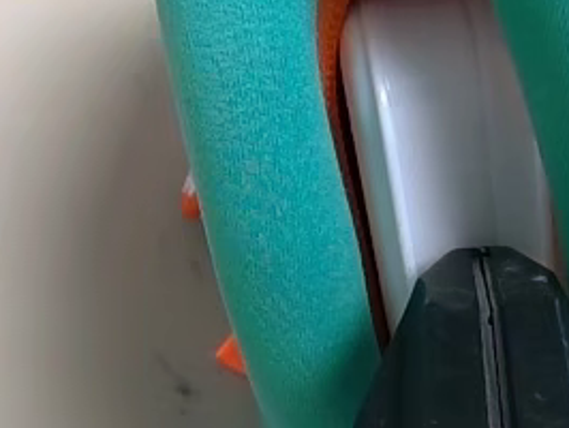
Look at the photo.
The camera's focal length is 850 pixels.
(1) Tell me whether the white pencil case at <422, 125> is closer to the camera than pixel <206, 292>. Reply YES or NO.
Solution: YES.
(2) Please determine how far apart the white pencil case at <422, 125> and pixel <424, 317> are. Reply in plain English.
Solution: The actual distance between the white pencil case at <422, 125> and pixel <424, 317> is close to 28mm.
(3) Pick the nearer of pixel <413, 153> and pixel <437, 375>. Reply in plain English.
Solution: Depth-wise, of pixel <413, 153> and pixel <437, 375>, the nearer is pixel <437, 375>.
